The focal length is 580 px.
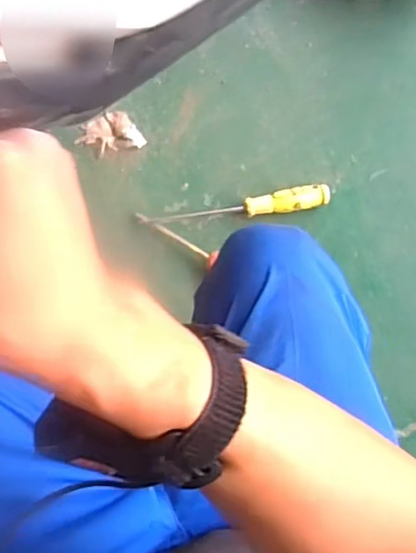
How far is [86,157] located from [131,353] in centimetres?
59.5

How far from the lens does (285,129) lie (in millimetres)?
797

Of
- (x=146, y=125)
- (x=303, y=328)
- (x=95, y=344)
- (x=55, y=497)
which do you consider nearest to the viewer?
(x=95, y=344)

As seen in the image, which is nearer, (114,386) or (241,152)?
(114,386)

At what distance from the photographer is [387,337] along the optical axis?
0.830 meters

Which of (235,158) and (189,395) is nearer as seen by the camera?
(189,395)

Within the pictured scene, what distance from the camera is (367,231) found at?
0.808 m

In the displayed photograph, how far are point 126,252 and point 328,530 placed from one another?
568mm

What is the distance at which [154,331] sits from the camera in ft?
0.806

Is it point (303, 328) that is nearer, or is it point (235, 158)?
point (303, 328)

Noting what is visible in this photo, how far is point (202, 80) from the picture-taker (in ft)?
2.563

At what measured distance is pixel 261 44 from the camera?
78.0 cm

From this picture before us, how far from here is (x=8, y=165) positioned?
0.184 metres

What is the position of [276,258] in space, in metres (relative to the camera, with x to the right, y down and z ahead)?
(0.063, -0.017, 0.543)

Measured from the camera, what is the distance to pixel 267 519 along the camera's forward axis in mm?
279

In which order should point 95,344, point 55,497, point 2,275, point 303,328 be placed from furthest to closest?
point 303,328 → point 55,497 → point 95,344 → point 2,275

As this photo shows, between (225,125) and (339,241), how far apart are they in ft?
0.741

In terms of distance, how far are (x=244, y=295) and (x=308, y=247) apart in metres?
0.087

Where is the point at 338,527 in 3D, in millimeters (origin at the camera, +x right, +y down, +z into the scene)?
(58, 111, 270)

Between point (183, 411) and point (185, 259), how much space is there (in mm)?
526

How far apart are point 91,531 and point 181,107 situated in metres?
0.532

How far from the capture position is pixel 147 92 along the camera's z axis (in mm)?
770

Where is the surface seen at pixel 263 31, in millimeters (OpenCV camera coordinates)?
(76, -338, 777)
